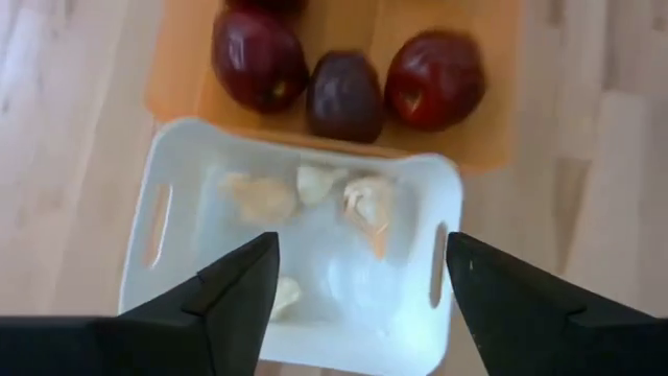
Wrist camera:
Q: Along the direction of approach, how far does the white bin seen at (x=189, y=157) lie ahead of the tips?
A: about 0.128m
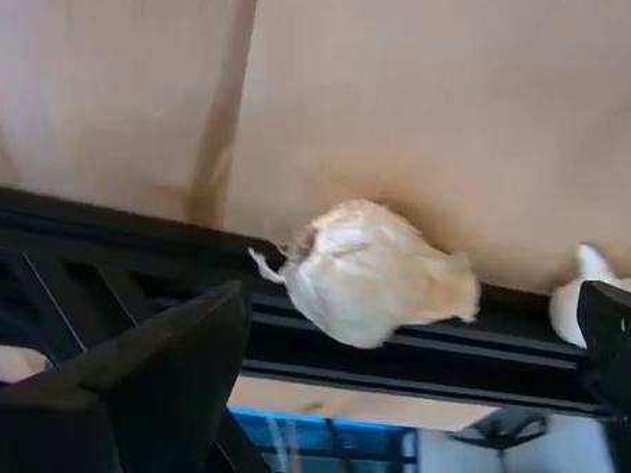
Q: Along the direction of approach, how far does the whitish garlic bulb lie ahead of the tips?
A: about 0.016m
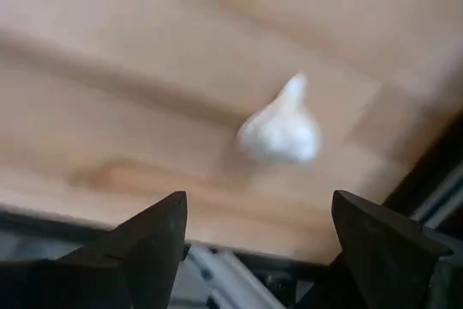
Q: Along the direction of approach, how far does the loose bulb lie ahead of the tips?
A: about 0.015m
